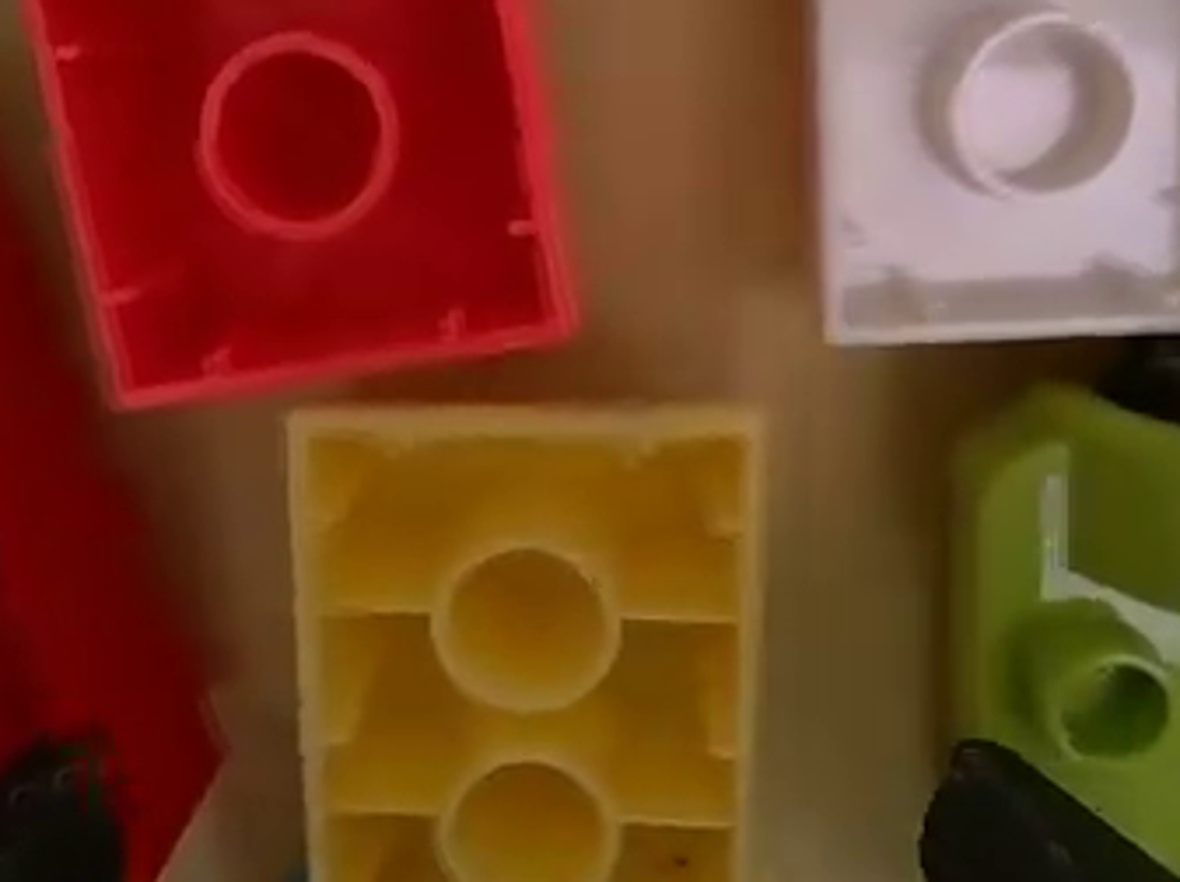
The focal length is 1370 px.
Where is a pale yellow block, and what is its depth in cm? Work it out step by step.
Location: (523, 579)
Opposite edges: (302, 726), (751, 726)
Apparent size = 751 - 302 = 449 px
Physical size ~ 3.2 cm
Depth = focal length * physical size / apparent size = 1370 * 3.2 / 449 = 9.8 cm
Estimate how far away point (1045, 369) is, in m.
0.11
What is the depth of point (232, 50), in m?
0.10
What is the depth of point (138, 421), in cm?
11.9
